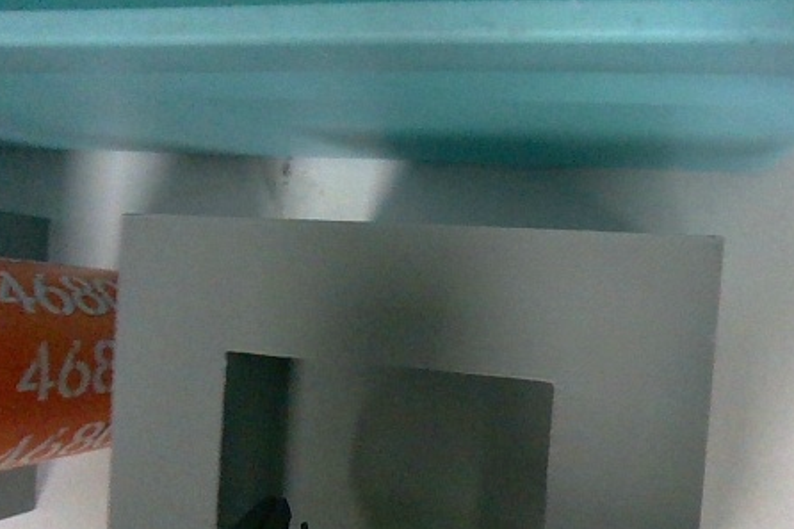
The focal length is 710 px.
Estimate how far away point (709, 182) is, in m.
0.17
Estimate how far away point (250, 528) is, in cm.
8.9
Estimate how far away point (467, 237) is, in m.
0.10
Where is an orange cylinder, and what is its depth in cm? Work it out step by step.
Position in the image: (16, 333)
Edge pixels: (18, 262), (18, 465)
Span in the image = 465 - 262 = 203 px
True span ≈ 4.2 cm
Depth = focal length × true span / span in the image = 710 × 4.2 / 203 = 14.7 cm
